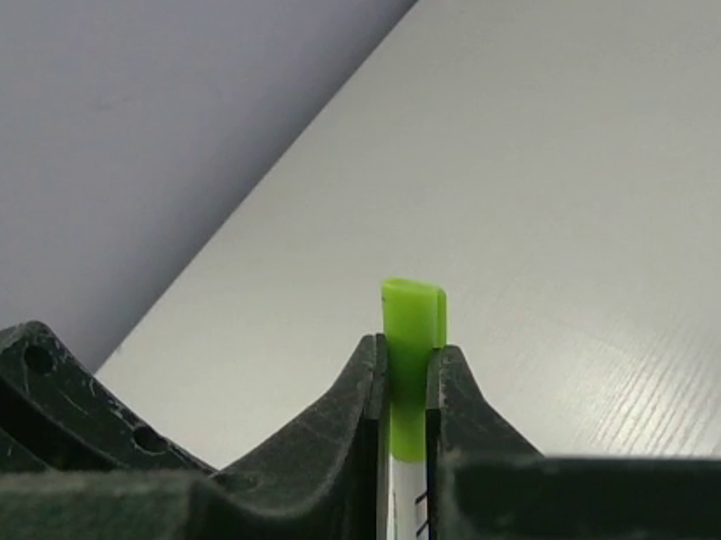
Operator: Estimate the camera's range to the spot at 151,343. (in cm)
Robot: 65.8 centimetres
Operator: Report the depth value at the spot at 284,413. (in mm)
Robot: 494 millimetres
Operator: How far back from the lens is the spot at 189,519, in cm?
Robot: 4.2 centimetres
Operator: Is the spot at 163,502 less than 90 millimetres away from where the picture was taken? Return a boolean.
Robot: true
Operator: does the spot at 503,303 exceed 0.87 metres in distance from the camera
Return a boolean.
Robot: false
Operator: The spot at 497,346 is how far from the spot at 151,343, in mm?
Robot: 365 millimetres
